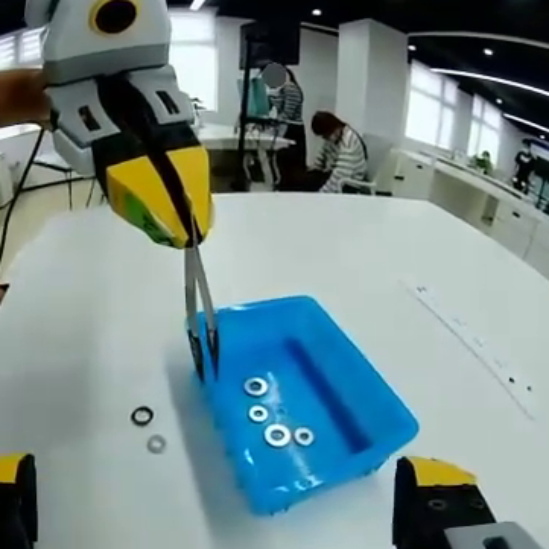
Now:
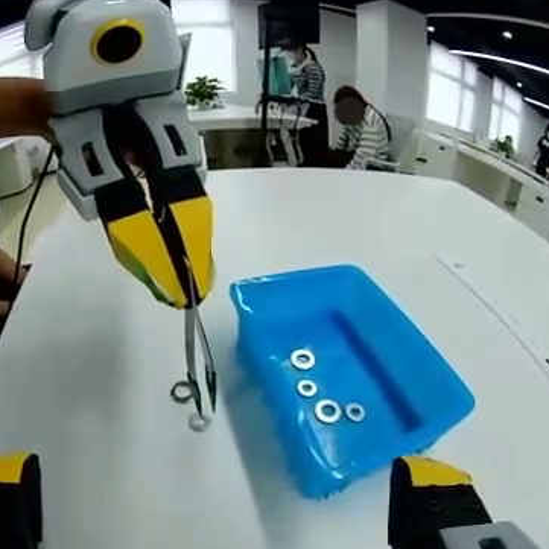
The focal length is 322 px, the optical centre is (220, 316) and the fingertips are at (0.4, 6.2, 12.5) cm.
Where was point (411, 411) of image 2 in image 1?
[359, 434]
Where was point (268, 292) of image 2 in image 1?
[226, 323]
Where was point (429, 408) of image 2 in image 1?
[376, 431]
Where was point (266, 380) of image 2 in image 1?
[220, 406]
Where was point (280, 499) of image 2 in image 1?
[232, 515]
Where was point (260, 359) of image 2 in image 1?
[215, 386]
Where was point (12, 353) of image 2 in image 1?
out of view
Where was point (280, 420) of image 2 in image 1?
[232, 443]
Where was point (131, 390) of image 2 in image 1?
[97, 412]
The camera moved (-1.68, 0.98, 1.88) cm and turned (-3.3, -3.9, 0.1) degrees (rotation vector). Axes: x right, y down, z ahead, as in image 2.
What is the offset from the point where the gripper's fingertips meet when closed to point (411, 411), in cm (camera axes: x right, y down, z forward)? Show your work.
Match in image 1: (359, 434)
Lens distortion: too large to triangulate
Estimated depth: about 20.6 cm
Right of the camera: about 14.5 cm
Down from the camera: about 7.2 cm
Offset = (right, down, depth) - fingertips = (14.5, 7.2, 20.6) - (0.4, 6.2, 12.5) = (14.1, 1.0, 8.1) cm
Between the fingers? no
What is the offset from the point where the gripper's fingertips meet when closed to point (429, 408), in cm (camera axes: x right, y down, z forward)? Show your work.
Match in image 1: (376, 431)
Lens distortion: too large to triangulate
Estimated depth: about 19.1 cm
Right of the camera: about 15.2 cm
Down from the camera: about 6.6 cm
Offset = (right, down, depth) - fingertips = (15.2, 6.6, 19.1) - (0.4, 6.2, 12.5) = (14.8, 0.4, 6.6) cm
Between the fingers? no
